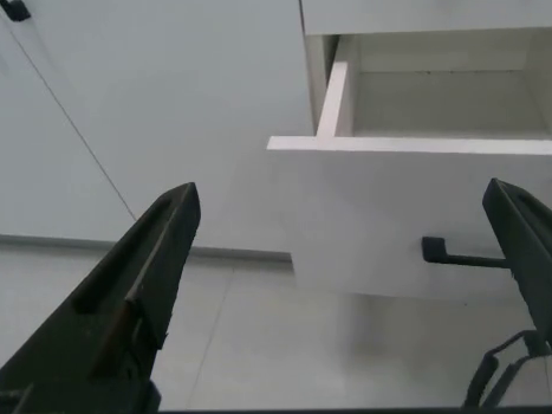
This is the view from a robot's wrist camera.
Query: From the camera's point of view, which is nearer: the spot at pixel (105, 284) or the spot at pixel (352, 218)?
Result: Looks like the spot at pixel (105, 284).
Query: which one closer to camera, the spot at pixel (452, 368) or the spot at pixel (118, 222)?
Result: The spot at pixel (452, 368) sits closer.
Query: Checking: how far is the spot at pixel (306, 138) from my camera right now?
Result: About 0.309 m from the camera.
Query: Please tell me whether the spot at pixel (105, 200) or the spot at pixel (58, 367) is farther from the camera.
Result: The spot at pixel (105, 200) is the farther one.
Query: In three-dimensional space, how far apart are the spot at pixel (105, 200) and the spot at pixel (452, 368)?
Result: 0.680 m or so.
